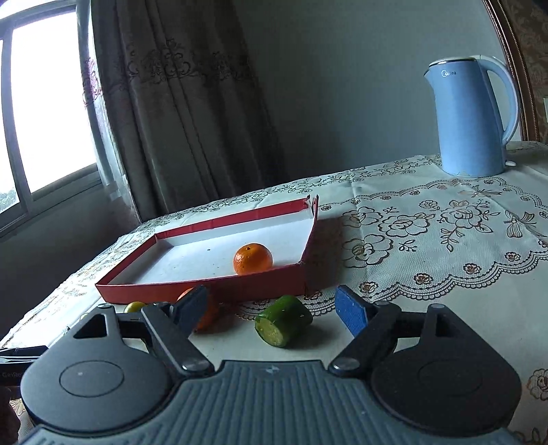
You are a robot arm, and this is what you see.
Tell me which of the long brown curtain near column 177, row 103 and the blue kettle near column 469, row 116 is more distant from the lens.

The long brown curtain is deeper.

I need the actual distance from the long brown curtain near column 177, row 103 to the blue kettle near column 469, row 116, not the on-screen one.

My estimate is 97.6 cm.

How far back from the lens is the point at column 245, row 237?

It's about 39.4 cm away.

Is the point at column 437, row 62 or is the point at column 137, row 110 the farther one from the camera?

That's the point at column 137, row 110.

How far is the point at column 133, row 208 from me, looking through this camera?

Its depth is about 81.1 cm.

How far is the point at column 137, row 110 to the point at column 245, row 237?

Approximately 71.7 cm.

